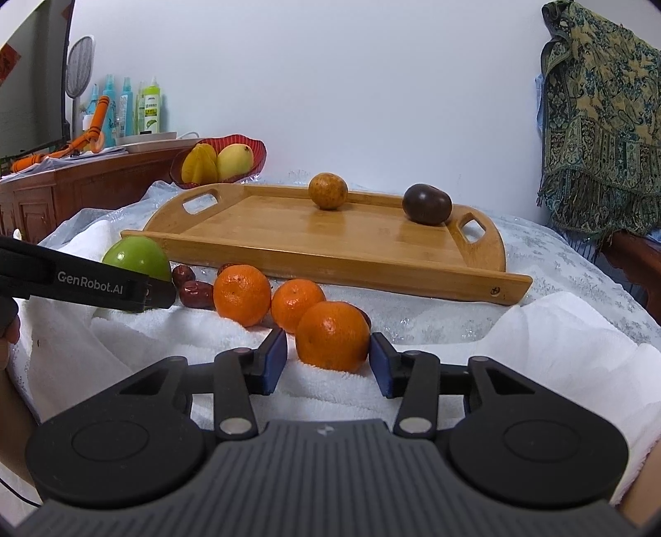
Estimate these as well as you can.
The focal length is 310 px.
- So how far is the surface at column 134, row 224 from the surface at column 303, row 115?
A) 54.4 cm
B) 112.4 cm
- A
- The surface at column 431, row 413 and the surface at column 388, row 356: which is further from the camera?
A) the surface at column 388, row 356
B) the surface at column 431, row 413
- A
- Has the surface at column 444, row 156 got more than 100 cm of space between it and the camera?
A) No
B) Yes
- A
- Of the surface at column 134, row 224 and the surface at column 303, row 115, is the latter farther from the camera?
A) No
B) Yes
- B
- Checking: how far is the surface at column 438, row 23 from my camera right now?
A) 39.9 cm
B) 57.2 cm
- B
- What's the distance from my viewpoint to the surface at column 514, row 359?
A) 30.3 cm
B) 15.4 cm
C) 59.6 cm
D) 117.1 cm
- B
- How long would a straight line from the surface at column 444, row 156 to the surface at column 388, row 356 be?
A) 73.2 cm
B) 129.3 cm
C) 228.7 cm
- A
